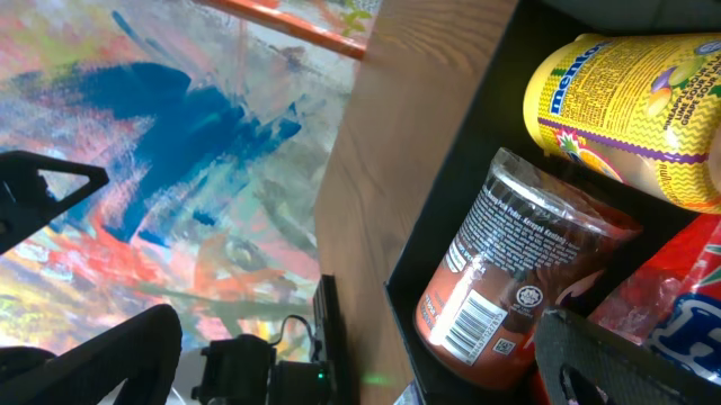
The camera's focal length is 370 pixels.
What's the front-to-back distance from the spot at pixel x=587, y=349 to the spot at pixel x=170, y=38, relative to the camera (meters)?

0.702 meters

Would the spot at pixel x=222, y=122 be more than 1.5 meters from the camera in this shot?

no

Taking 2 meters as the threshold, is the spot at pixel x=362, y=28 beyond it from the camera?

no

